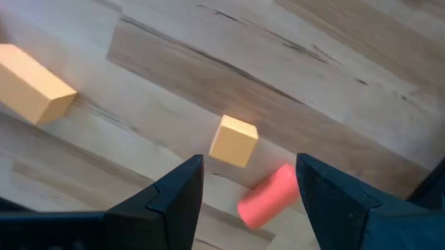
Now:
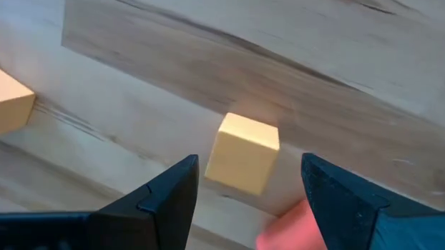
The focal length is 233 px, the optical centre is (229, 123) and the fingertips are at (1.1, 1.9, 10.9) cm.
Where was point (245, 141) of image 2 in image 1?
[238, 132]
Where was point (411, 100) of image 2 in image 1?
[337, 114]
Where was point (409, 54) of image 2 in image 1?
[335, 87]
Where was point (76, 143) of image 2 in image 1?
[104, 132]
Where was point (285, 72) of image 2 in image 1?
[262, 91]
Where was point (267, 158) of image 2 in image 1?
[250, 144]
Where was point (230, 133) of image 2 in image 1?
[228, 127]
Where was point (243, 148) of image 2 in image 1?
[236, 137]
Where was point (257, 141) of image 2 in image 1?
[245, 132]
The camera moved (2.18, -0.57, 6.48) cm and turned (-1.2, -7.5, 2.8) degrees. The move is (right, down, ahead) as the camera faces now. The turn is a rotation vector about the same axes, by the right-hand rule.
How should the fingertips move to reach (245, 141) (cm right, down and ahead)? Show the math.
Match in image 1: (238, 132)
Lens distortion: small
With the camera's turn undone = (238, 132) rotated by (1.2, 7.5, -2.8) degrees = (269, 126)
Shift in x = 269 - 245 = 24 px
Pixels from centre = 269 - 229 = 40 px
Depth = (focal length * move right - pixels from centre * move ahead) / shift = (233 * 2.18 - 40 * 6.48) / 24 = (507.94 - 259.2) / 24 = 248.74 / 24 = 10.4 cm
Right of the camera = (x - centre x) * depth / focal length = (245 - 229) * 10.4 / 233 = 0.7 cm
Down from the camera = (y - centre y) * depth / focal length = (141 - 123) * 10.4 / 233 = 0.8 cm
From the fingertips = (right, down, depth) - fingertips = (0.7, 0.8, 10.4) - (1.1, 1.9, 10.9) = (-0.4, -1.1, -0.5) cm
If I closed now, would that point be between the fingertips? maybe
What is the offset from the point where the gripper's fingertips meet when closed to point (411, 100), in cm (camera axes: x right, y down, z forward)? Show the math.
Match in image 1: (337, 114)
Lens distortion: small
With the camera's turn undone = (337, 114) rotated by (1.2, 7.5, -2.8) degrees = (376, 102)
Shift in x = 376 - 411 = -35 px
Pixels from centre = 376 - 229 = 147 px
Depth = (focal length * move right - pixels from centre * move ahead) / shift = (233 * 2.18 - 147 * 6.48) / (-35) = (507.94 - 952.56) / (-35) = -444.62 / (-35) = 12.7 cm
Right of the camera = (x - centre x) * depth / focal length = (411 - 229) * 12.7 / 233 = 9.9 cm
Down from the camera = (y - centre y) * depth / focal length = (100 - 123) * 12.7 / 233 = -1.3 cm
From the fingertips = (right, down, depth) - fingertips = (9.9, -1.3, 12.7) - (1.1, 1.9, 10.9) = (8.8, -3.2, 1.8) cm
If I closed now, would that point be between the fingertips? no
